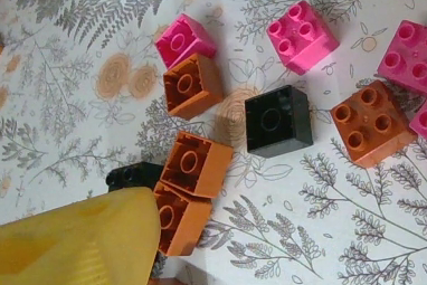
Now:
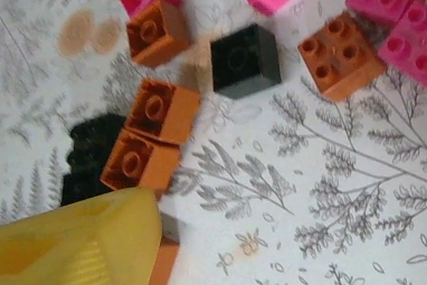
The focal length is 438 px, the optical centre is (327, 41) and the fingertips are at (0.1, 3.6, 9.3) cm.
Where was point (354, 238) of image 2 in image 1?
out of view
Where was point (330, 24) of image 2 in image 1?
[362, 92]
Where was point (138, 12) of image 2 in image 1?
[175, 65]
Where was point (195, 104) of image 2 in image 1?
[227, 158]
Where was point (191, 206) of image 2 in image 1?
[221, 261]
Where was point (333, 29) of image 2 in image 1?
[366, 99]
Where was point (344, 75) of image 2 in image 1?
[376, 145]
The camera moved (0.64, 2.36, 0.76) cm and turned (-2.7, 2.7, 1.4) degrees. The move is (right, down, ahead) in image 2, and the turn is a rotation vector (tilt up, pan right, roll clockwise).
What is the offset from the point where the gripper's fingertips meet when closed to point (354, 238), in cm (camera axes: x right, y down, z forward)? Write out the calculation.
In image 1: out of view, so can't triangulate
Estimated depth ≈ 19.7 cm
Right of the camera = (x - centre x) · depth / focal length = (354 - 327) · 19.7 / 438 = 1.2 cm
Down from the camera = (y - centre y) · depth / focal length = (238 - 41) · 19.7 / 438 = 8.9 cm
From the fingertips = (right, down, depth) - fingertips = (1.2, 8.9, 19.7) - (0.1, 3.6, 9.3) = (1.1, 5.3, 10.4) cm
Between the fingers? no
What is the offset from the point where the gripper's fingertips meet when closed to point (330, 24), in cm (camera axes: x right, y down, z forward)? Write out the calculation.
In image 1: (362, 92)
Lens distortion: small
With the camera's turn undone = (362, 92) rotated by (2.7, -2.7, -1.4) degrees = (342, 70)
Disparity in y = 70 - 24 = 46 px
Pixels from centre = 70 - 41 = 29 px
Depth = (focal length · move down - pixels from centre · move ahead) / disparity = (438 · 2.36 - 29 · 0.76) / 46 = (1033.68 - 22.04) / 46 = 1011.64 / 46 = 22.0 cm
Right of the camera = (x - centre x) · depth / focal length = (330 - 327) · 22.0 / 438 = 0.2 cm
Down from the camera = (y - centre y) · depth / focal length = (24 - 41) · 22.0 / 438 = -0.9 cm
From the fingertips = (right, down, depth) - fingertips = (0.2, -0.9, 22.0) - (0.1, 3.6, 9.3) = (0.1, -4.5, 12.7) cm
Between the fingers? no
